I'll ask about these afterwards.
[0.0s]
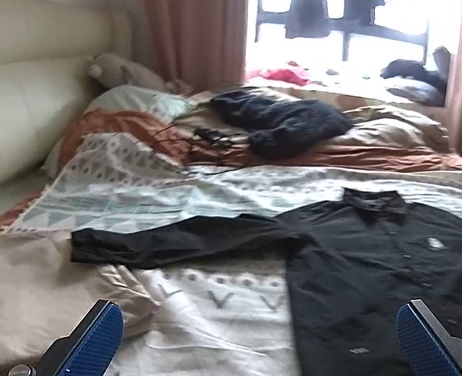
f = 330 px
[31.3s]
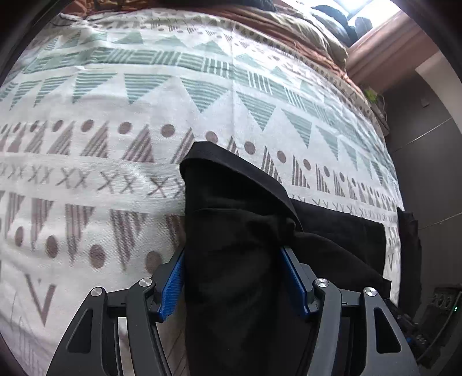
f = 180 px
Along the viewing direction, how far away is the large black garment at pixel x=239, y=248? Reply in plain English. 0.104 metres, roughly.
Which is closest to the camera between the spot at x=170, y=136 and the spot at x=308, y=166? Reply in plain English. The spot at x=170, y=136 is the nearer one.
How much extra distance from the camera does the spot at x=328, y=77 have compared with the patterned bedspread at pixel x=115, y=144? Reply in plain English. 0.307 metres more distance.
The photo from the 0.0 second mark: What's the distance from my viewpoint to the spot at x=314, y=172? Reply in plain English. Looks like 1.011 metres.
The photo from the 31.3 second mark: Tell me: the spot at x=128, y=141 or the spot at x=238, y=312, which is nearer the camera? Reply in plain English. Pretty sure it's the spot at x=238, y=312.
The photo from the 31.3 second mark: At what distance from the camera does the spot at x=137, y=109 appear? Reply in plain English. That's 0.148 metres.
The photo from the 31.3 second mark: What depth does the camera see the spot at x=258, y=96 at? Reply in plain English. It's roughly 0.234 metres from the lens.
